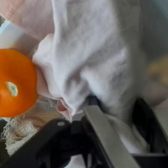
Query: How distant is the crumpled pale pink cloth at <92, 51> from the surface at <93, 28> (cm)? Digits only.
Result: 1.6
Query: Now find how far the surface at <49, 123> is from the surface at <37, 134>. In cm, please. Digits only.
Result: 1.3
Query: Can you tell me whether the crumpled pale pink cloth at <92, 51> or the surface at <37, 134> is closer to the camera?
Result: surface at <37, 134>
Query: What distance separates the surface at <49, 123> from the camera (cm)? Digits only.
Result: 11.8
